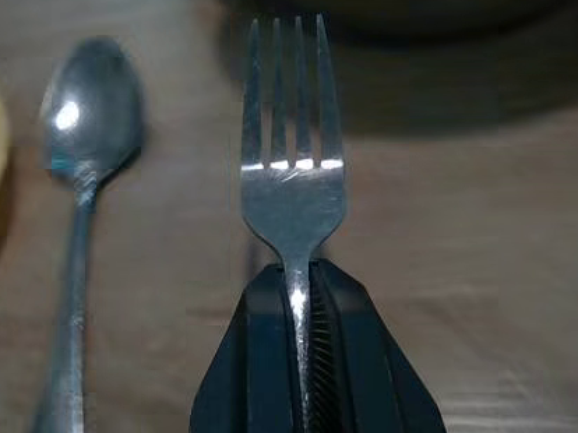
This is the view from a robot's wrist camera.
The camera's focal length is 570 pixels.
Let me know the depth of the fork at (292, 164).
About 13.4 cm.
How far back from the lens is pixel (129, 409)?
12.0 cm.
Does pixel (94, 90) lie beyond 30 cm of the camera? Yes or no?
no
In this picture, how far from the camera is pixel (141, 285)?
14.2 cm, roughly.
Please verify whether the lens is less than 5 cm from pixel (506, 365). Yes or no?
no
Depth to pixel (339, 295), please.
About 9.4 cm from the camera.
